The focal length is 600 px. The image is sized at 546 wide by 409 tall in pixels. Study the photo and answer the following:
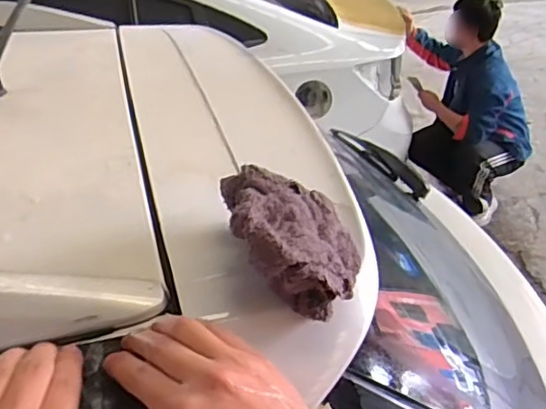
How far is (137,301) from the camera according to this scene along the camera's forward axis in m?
0.462

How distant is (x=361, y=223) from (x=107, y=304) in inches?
9.84

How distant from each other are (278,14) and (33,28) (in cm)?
154.3

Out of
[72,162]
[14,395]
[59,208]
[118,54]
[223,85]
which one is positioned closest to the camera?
[14,395]

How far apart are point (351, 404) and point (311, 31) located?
219.8 cm

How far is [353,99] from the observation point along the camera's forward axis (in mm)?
2656

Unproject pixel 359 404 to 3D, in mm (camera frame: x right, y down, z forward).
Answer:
(73, 169, 500)

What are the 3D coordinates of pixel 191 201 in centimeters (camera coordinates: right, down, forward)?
(-7.9, -0.3, 59.7)

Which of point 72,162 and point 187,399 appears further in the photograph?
point 72,162

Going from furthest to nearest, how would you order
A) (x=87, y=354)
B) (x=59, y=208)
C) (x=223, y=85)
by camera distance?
(x=223, y=85) → (x=59, y=208) → (x=87, y=354)

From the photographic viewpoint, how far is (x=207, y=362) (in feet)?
1.249

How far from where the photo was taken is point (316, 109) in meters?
2.605

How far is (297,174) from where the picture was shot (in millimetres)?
654

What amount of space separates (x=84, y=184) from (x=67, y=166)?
0.040 meters

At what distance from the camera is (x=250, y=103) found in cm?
81.3

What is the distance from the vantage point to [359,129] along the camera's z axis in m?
2.688

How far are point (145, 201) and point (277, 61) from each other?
2.239 meters

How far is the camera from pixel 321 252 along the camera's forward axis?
45.7cm

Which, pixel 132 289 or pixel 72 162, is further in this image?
pixel 72 162

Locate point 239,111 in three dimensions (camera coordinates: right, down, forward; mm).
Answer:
(-43, -122, 792)

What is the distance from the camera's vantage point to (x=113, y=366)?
16.11 inches

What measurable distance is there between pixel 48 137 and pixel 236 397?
44.1 cm

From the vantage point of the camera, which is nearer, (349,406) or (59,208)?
(349,406)
